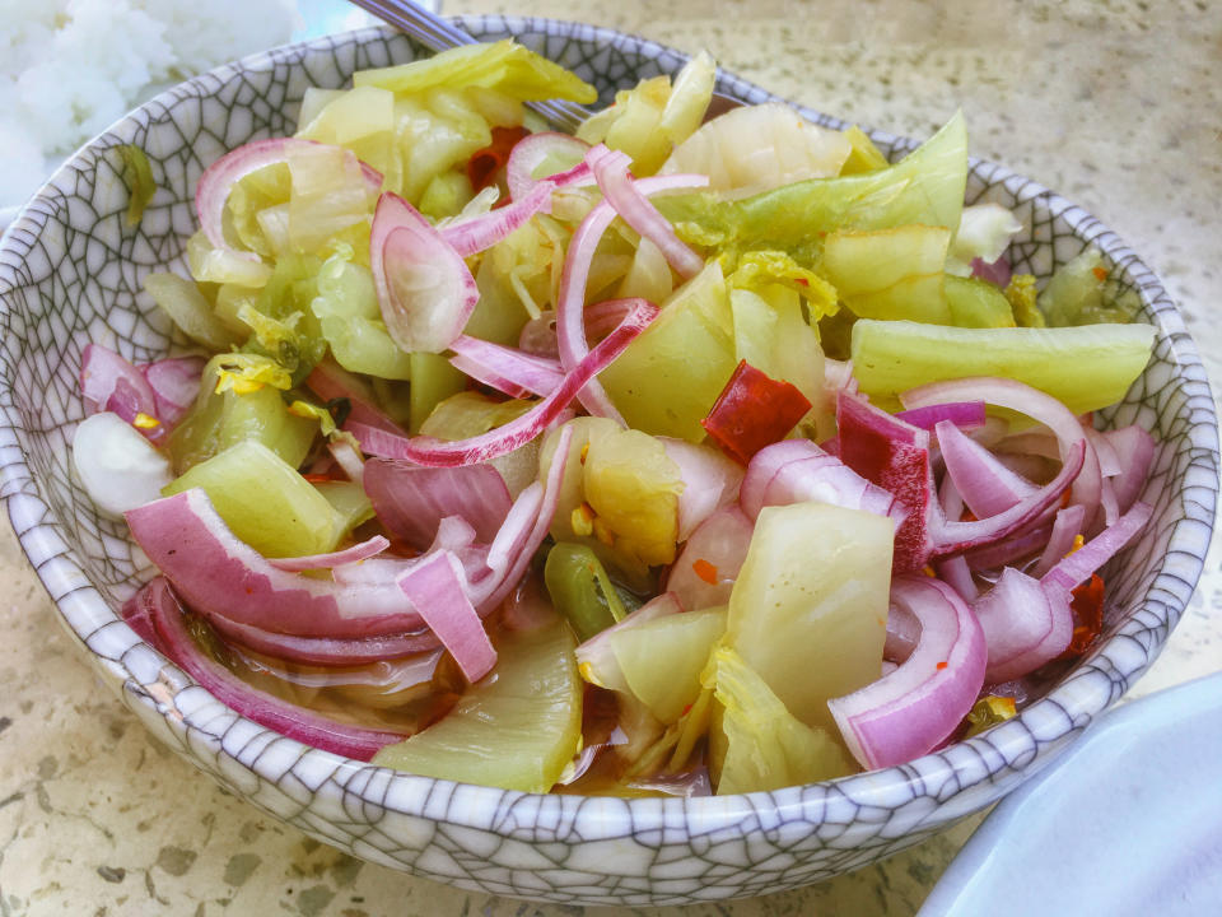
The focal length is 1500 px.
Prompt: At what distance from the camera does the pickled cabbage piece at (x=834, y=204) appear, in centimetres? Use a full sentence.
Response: Seen from the camera, the pickled cabbage piece at (x=834, y=204) lies at a depth of 22.5 cm.

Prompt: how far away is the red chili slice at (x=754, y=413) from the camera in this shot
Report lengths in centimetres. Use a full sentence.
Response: The distance from the camera to the red chili slice at (x=754, y=413) is 20.2 cm.

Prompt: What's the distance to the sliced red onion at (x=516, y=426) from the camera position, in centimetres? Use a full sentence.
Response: In camera coordinates, the sliced red onion at (x=516, y=426) has a depth of 20.9 cm.

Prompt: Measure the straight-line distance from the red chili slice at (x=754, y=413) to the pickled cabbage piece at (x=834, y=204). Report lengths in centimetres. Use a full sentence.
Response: Measured in 3D, the distance from the red chili slice at (x=754, y=413) to the pickled cabbage piece at (x=834, y=204) is 4.2 cm.

